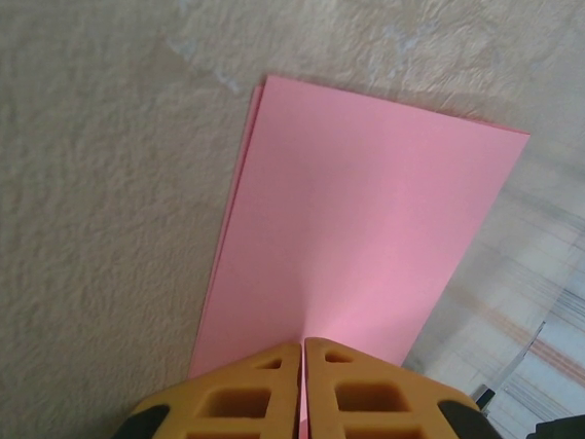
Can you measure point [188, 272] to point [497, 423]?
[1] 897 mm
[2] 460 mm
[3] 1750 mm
[1]
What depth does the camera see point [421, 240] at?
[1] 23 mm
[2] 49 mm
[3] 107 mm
[3]
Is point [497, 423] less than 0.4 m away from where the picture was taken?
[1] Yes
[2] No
[2]
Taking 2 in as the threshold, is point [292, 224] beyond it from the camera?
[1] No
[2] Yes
[2]
